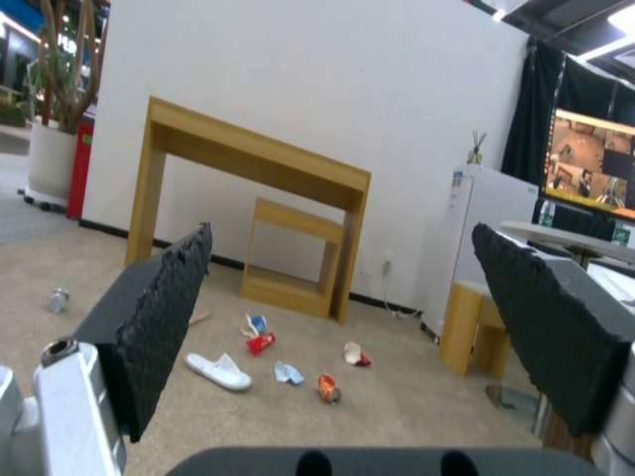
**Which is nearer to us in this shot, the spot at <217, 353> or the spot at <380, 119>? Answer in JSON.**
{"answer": "spot at <217, 353>"}

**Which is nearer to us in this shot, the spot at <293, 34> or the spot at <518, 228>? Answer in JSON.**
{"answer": "spot at <518, 228>"}

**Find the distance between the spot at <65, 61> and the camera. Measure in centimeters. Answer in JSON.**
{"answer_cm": 252}

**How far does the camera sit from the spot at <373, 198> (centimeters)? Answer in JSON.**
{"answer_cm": 268}

